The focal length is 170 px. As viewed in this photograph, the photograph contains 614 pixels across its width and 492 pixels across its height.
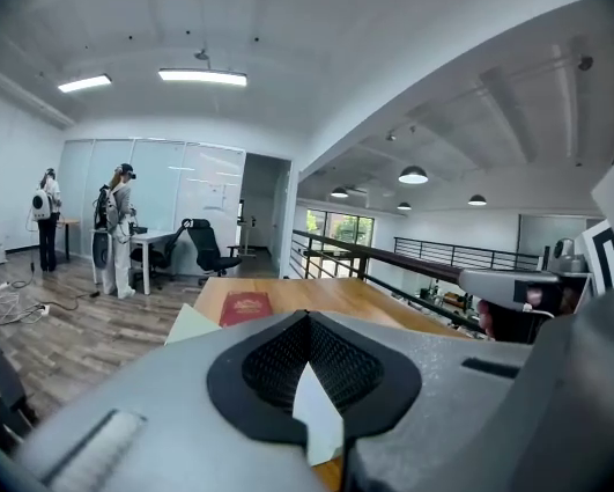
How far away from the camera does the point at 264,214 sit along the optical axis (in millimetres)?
5972

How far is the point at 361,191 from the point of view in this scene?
554.3 cm

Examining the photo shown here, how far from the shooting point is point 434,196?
17.852ft

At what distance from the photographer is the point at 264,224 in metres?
6.020

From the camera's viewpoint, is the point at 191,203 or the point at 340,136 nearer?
the point at 340,136

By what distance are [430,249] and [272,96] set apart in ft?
23.472

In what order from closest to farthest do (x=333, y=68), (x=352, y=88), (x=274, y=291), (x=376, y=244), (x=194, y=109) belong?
(x=274, y=291) → (x=352, y=88) → (x=333, y=68) → (x=194, y=109) → (x=376, y=244)

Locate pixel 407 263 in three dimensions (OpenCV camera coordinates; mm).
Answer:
(621, 117, 995)

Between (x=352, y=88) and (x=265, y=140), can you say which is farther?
(x=265, y=140)

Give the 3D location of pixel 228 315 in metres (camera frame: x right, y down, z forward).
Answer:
(-0.262, 0.237, 0.546)

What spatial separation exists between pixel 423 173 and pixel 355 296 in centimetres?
274.9

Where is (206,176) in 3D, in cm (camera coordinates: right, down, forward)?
(-174.9, -116.9, 261.8)

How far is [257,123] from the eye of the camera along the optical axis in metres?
2.708

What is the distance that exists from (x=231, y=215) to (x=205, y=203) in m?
0.514

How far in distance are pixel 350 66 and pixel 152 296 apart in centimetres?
386.5

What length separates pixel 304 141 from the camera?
119.76 inches

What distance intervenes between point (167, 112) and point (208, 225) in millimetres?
2297

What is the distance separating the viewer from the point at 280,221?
3595mm

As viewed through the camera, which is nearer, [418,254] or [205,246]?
[205,246]

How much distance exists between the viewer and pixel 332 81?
6.510 feet

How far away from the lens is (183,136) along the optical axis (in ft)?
7.624

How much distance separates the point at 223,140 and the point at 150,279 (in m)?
2.626

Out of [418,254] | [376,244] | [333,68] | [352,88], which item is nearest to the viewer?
[352,88]
